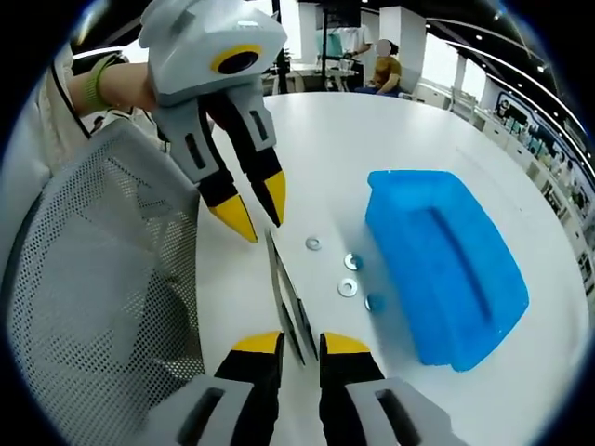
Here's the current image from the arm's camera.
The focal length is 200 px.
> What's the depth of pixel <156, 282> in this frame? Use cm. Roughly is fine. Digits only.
15
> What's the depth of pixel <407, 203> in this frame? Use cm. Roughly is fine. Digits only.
19
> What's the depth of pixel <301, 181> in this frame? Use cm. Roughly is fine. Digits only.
23
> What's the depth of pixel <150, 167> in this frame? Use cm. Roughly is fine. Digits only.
17
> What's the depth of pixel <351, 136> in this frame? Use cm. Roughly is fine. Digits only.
31
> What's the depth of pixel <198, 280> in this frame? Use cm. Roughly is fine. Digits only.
16
